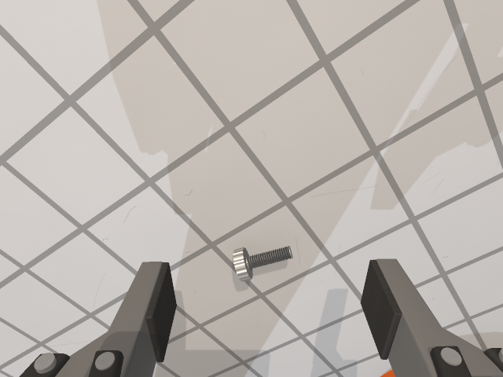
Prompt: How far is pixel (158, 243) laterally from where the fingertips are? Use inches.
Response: 1.9 inches to the left

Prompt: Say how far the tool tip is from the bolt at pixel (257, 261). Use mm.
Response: about 22 millimeters

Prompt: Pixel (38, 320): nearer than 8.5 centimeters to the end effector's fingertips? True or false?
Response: false

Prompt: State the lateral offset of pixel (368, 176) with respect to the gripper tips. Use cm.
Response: 4.1 centimeters to the right

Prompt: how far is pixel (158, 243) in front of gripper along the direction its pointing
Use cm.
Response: about 2.9 centimeters

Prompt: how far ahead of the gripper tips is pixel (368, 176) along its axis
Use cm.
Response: about 3.0 centimeters

